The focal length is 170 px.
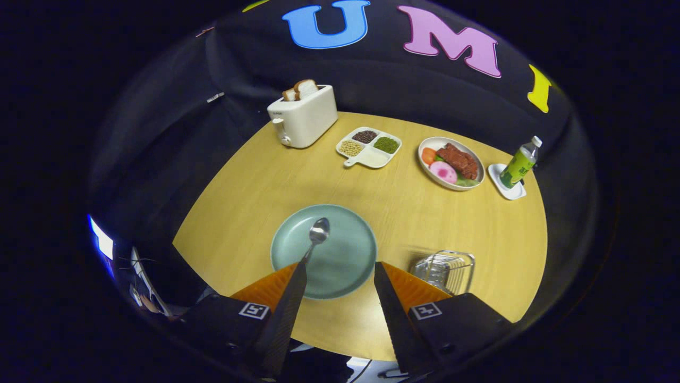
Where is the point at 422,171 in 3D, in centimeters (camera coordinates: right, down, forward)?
(20.0, -8.0, 41.3)

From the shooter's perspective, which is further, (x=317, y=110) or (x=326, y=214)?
(x=317, y=110)

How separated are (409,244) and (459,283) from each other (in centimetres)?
14.6

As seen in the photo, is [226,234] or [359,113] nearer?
[226,234]

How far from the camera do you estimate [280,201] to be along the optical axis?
0.40 meters

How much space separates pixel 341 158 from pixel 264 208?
0.25 meters

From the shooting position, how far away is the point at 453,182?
0.37 metres

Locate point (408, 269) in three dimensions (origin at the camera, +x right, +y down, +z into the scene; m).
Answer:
(0.118, 0.151, 0.281)

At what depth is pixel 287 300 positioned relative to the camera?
82 millimetres

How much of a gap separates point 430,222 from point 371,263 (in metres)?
0.16

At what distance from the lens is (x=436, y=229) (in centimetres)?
31.9

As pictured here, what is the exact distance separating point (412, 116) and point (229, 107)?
0.92 metres

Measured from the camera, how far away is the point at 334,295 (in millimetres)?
256

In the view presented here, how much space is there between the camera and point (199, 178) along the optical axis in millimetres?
705

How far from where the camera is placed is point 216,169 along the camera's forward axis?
2.593 feet

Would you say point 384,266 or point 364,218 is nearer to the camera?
point 384,266

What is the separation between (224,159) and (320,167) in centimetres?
74.2

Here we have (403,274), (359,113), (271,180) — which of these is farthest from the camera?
(359,113)

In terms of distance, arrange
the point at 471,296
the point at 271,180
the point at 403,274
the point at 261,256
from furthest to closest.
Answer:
1. the point at 271,180
2. the point at 261,256
3. the point at 403,274
4. the point at 471,296

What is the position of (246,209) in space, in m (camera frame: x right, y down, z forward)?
(-0.249, 0.031, 0.396)

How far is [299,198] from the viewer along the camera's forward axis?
0.40 meters

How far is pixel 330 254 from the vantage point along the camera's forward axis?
0.31 m

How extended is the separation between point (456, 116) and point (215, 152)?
1.16 metres
